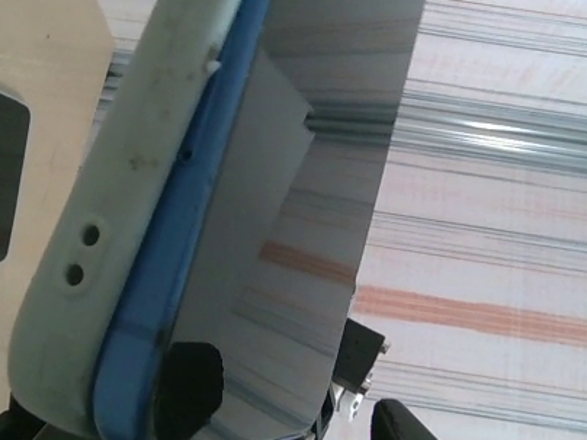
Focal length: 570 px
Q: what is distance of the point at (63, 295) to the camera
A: The camera is 0.061 m from the point at (63, 295).
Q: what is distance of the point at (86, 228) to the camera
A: The camera is 0.063 m from the point at (86, 228).
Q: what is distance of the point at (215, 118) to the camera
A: The camera is 0.065 m from the point at (215, 118).
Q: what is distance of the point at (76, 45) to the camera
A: The camera is 0.627 m from the point at (76, 45).
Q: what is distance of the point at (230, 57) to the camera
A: The camera is 0.067 m from the point at (230, 57).
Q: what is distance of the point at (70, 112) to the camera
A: The camera is 0.638 m from the point at (70, 112).
